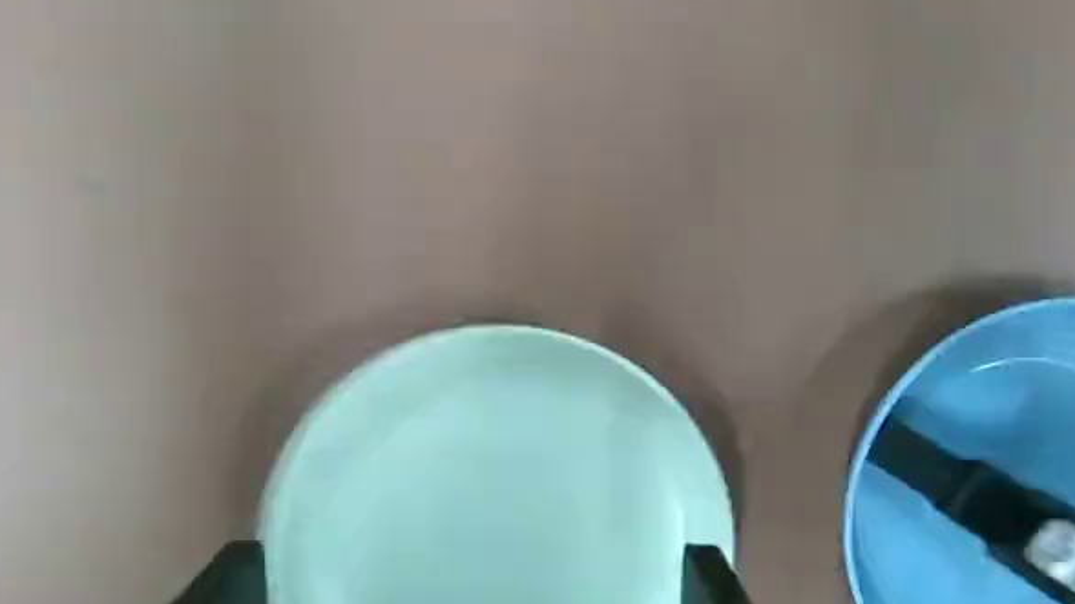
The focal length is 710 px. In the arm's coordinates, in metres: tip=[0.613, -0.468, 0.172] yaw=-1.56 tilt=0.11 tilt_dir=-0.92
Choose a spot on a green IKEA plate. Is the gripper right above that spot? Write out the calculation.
Green IKEA plate: at (482, 510)
Spot straight below the gripper: (472, 415)
Offset right in the image: about 0.005 m
Offset up in the image: about -0.045 m
Image right, in the arm's axes = (cos(yaw), sin(yaw)) = (cos(-1.56), sin(-1.56)) = (0.011, -1.000)
Image up, in the arm's axes = (-sin(yaw), cos(yaw)) = (1.000, 0.011)
Move = offset right * image right + offset up * image up = 0.005 * (0.011, -1.000) + (-0.045) * (1.000, 0.011) = (-0.045, -0.005) m
Goal = tip + move = (0.613, -0.468) + (-0.045, -0.005) = (0.568, -0.473) m
Distance to move = sqrt((-0.045)^2 + (-0.005)^2) = 0.045 m
Lined up (within 0.02 m)? 0.045 >= 0.02, so no
